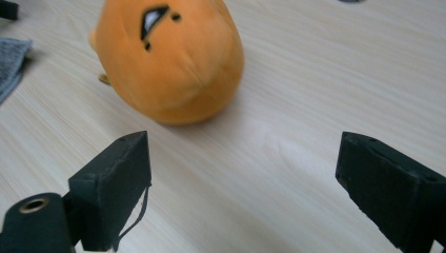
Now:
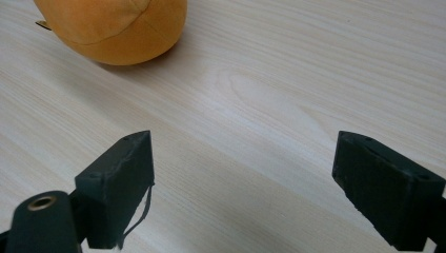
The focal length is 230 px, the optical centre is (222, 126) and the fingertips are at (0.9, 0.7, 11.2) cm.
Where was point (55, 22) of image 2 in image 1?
[118, 84]
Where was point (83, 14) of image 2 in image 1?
[149, 87]
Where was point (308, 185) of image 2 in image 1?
out of view
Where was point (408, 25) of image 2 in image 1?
out of view
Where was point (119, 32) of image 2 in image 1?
[180, 104]
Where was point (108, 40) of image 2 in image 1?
[168, 109]
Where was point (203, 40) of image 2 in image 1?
[251, 96]
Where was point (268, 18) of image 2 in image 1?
[318, 78]
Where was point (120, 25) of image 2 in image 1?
[182, 99]
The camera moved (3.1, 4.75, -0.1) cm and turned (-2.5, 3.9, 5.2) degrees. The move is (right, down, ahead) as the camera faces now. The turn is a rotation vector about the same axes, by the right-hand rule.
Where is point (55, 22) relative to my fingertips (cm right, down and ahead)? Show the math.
Same point in image 1: (118, 84)
Lens distortion: small
With the camera's turn undone = (118, 84) rotated by (2.5, -3.9, -5.2) degrees = (94, 83)
Shift in y = 83 - 22 = 61 px
Pixels from centre = 83 - 126 = -43 px
Depth = (focal length * move down - pixels from centre * move ahead) / shift = (230 * 4.75 - (-43) * (-0.1)) / 61 = (1092.5 - 4.3) / 61 = 1088.2 / 61 = 17.8 cm
Right of the camera ≈ -13.1 cm
Down from the camera ≈ -8.2 cm
From the fingertips = (right, down, depth) - fingertips = (-13.1, -8.2, 17.8) - (0.9, 0.7, 11.2) = (-14.0, -8.9, 6.6) cm
Between the fingers? no
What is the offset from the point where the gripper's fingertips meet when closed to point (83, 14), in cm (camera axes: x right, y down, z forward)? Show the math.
Same point in image 1: (149, 87)
Lens distortion: small
With the camera's turn undone = (149, 87) rotated by (2.5, -3.9, -5.2) degrees = (127, 83)
Shift in y = 83 - 14 = 69 px
Pixels from centre = 83 - 126 = -43 px
Depth = (focal length * move down - pixels from centre * move ahead) / shift = (230 * 4.75 - (-43) * (-0.1)) / 69 = (1092.5 - 4.3) / 69 = 1088.2 / 69 = 15.8 cm
Right of the camera ≈ -9.7 cm
Down from the camera ≈ -7.8 cm
From the fingertips = (right, down, depth) - fingertips = (-9.7, -7.8, 15.8) - (0.9, 0.7, 11.2) = (-10.6, -8.5, 4.6) cm
Between the fingers? no
